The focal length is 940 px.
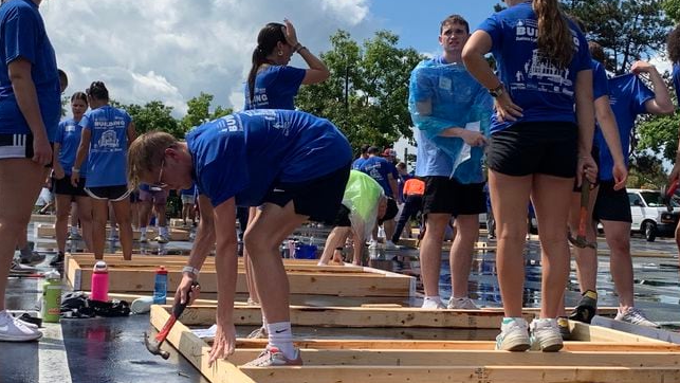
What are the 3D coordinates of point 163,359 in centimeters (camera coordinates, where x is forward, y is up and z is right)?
(506, -90, -95)

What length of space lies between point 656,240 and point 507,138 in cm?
3472

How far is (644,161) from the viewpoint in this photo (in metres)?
67.3

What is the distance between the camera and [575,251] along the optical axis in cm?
716

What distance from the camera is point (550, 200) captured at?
510 centimetres

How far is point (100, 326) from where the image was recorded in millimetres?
6272

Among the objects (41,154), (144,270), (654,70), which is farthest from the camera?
(144,270)

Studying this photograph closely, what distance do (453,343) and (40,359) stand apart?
7.34 feet

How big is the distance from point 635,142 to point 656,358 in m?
58.9

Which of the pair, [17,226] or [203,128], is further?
[17,226]

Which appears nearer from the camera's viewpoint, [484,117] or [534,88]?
[534,88]

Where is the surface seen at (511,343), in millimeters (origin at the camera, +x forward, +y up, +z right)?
(4925, -791, 893)

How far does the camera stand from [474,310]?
6.89 meters

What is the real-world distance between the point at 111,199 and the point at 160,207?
8547mm

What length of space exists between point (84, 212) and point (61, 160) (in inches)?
42.2

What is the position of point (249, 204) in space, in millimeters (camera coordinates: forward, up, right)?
(4702, -66, -456)

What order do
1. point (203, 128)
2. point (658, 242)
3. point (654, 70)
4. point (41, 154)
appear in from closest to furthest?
1. point (203, 128)
2. point (41, 154)
3. point (654, 70)
4. point (658, 242)

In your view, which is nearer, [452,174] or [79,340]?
[79,340]

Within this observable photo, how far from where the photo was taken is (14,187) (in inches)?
215

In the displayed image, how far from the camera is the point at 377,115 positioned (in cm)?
5514

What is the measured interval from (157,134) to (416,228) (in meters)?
32.2

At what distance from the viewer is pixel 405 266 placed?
1465 cm

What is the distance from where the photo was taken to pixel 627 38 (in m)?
66.6
